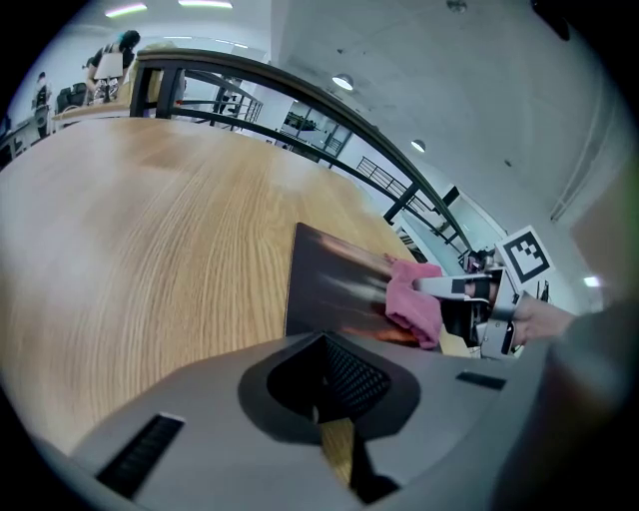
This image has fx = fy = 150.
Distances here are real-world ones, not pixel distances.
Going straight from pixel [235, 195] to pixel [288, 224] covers 8 cm.
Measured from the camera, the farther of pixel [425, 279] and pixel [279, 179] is pixel [279, 179].
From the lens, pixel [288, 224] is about 19 cm away.
